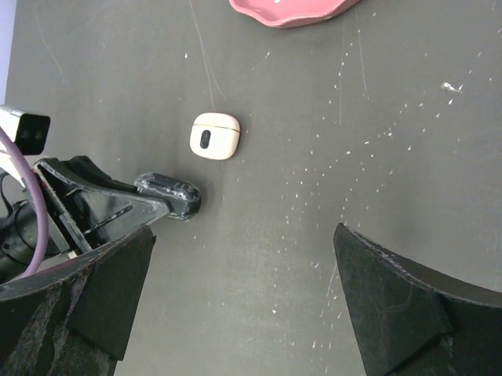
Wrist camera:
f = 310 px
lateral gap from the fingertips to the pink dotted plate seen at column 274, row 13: right by 2.7 centimeters
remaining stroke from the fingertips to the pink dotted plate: 23.0 centimeters
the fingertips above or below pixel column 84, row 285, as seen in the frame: above
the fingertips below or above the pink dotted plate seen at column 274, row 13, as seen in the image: below
